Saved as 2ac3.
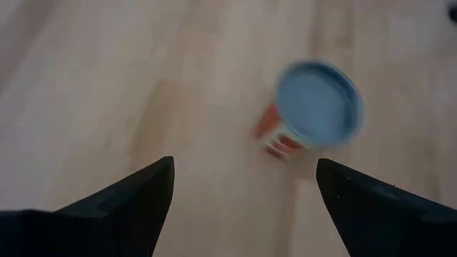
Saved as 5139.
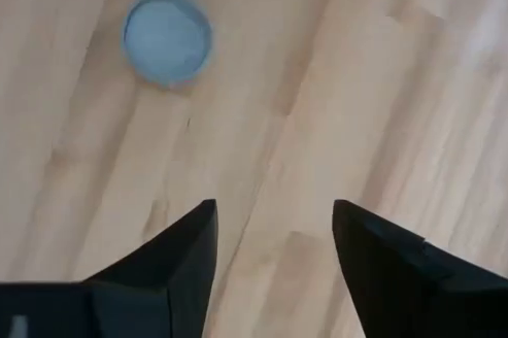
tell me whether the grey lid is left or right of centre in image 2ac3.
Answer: right
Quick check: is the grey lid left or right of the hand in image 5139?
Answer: left
